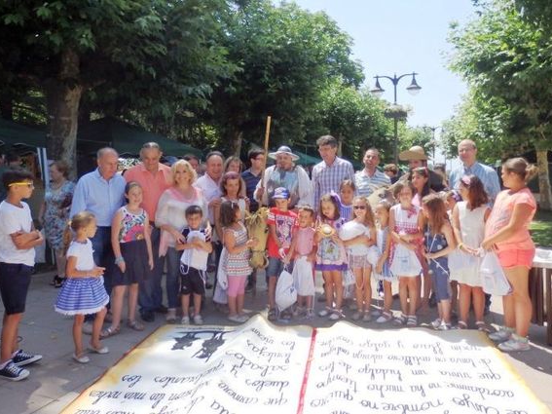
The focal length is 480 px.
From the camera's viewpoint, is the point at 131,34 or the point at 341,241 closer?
the point at 341,241

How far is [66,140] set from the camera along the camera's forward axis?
28.7 ft

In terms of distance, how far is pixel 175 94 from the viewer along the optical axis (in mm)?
8703

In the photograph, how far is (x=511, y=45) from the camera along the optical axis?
1314 centimetres

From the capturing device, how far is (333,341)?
4.44 m

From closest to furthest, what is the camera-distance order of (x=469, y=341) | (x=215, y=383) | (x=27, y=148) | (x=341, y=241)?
(x=215, y=383) < (x=469, y=341) < (x=341, y=241) < (x=27, y=148)

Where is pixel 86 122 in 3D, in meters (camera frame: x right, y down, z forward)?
(-5.06, -2.26, 12.81)

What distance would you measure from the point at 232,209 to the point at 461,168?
9.20 ft

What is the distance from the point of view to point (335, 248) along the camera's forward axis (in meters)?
5.38

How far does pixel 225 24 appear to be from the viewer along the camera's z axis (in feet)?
45.0

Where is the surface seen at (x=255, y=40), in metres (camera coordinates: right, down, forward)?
(-0.58, -4.71, 13.64)

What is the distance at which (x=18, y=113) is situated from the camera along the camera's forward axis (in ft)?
60.6

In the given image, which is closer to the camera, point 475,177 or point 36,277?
point 475,177

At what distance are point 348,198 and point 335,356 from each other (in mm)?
2120

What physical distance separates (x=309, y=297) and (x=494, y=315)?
218 cm

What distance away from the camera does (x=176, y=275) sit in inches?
209

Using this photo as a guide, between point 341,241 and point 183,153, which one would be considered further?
point 183,153

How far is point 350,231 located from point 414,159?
5.79 ft

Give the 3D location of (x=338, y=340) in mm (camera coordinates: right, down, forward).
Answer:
(575, 1232, 4459)

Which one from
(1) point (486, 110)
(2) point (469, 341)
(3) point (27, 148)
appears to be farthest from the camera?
(1) point (486, 110)

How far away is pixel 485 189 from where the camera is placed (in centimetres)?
544

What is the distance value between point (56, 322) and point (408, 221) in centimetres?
397

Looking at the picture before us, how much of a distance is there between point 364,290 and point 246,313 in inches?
54.8
